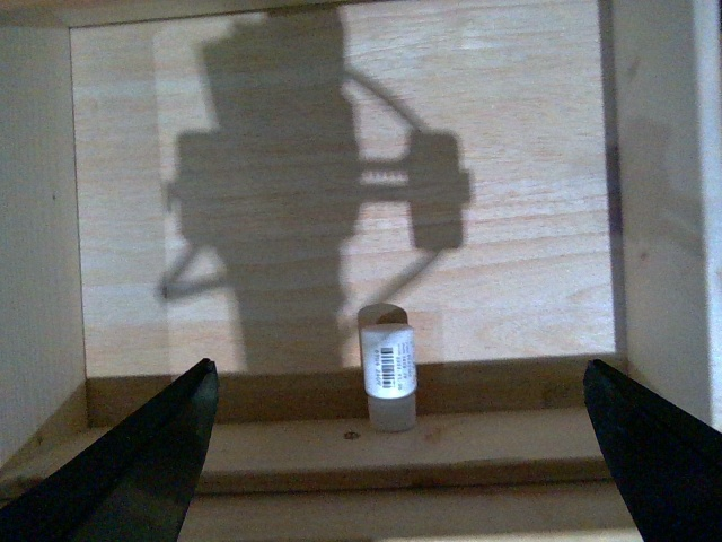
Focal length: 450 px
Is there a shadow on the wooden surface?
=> Yes, a large dark shadow falls across the wooden surface.
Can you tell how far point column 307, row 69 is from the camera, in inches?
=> Approximately 10.7 in.
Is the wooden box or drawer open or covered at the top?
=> Open at the top
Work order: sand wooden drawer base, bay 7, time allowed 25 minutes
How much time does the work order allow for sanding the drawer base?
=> 25 minutes
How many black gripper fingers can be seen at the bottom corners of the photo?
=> Two
